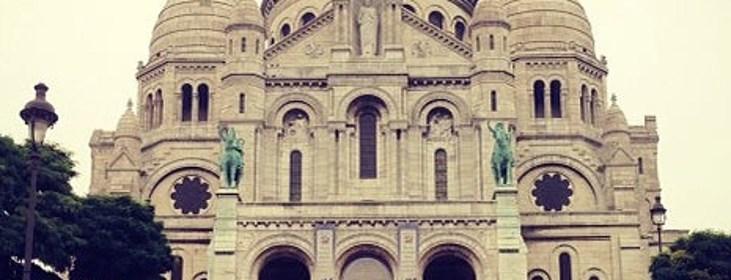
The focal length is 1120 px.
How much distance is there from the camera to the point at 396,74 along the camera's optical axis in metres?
51.8

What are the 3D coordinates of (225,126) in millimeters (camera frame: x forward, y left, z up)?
(51284, 6396, 611)

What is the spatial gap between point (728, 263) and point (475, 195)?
469 inches

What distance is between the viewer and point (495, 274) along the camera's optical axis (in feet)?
148

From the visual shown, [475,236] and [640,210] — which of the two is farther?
[640,210]

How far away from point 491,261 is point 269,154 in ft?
39.9

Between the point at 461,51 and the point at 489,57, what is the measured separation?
2175 millimetres

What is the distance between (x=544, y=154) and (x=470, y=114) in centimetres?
839

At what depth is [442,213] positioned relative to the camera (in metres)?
46.2

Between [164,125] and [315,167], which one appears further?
[164,125]

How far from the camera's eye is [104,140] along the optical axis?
2627 inches

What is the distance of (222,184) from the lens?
4674 cm

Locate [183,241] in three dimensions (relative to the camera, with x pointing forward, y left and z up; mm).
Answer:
(55467, 9008, -5009)

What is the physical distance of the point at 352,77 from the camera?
51858 mm

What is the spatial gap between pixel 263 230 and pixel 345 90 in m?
8.72

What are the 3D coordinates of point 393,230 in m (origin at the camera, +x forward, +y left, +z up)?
(46.09, -1.16, -3.71)

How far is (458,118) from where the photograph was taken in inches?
2046

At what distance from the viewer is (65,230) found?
1482 inches

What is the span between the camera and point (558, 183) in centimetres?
5834

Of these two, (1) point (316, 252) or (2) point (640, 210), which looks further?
(2) point (640, 210)

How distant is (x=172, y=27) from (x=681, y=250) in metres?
30.8
